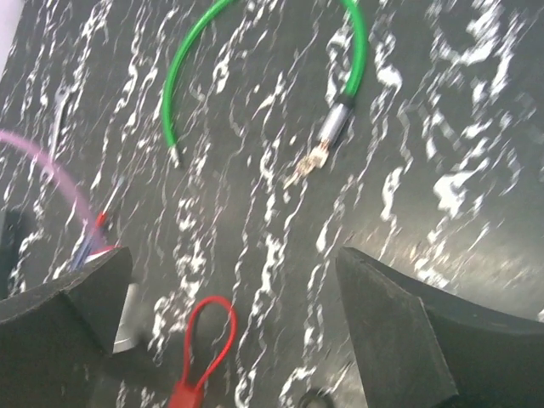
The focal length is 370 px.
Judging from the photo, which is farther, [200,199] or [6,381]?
[200,199]

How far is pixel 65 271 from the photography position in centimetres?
54.8

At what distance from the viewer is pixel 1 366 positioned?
0.223ft

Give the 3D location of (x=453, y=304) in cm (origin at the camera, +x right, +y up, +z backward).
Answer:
(3.9, -2.2, -8.4)

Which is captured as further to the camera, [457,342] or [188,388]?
[188,388]

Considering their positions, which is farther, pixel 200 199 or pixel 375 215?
pixel 200 199

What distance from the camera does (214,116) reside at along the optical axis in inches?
19.28

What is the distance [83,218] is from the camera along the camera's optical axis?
552 mm

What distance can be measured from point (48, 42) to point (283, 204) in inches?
23.91

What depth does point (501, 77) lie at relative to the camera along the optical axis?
36.7 centimetres

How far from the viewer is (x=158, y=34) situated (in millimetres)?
563

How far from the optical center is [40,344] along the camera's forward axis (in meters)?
0.081

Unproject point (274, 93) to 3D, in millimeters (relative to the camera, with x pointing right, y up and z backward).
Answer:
(3, 138, -461)

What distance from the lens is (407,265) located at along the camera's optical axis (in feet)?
1.199

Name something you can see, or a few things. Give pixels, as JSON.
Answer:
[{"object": "green cable", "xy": [184, 53]}]

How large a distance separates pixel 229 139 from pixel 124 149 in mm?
183

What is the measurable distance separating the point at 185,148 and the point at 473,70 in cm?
34.1

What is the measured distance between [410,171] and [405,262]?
9.0 centimetres
